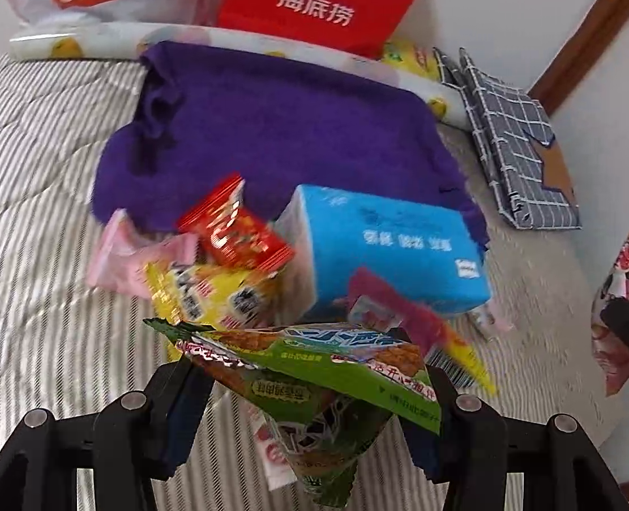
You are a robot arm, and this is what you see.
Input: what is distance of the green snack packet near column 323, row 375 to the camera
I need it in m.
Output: 0.075
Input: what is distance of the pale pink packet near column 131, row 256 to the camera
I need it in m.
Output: 0.196
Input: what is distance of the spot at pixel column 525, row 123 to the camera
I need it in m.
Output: 0.530
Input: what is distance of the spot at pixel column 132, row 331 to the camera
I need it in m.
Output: 0.198
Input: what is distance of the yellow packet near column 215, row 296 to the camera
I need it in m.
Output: 0.181
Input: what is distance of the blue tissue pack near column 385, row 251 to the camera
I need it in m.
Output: 0.228
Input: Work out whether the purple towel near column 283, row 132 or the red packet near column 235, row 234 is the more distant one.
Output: purple towel
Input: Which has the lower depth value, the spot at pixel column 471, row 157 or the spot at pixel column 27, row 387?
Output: spot at pixel column 27, row 387
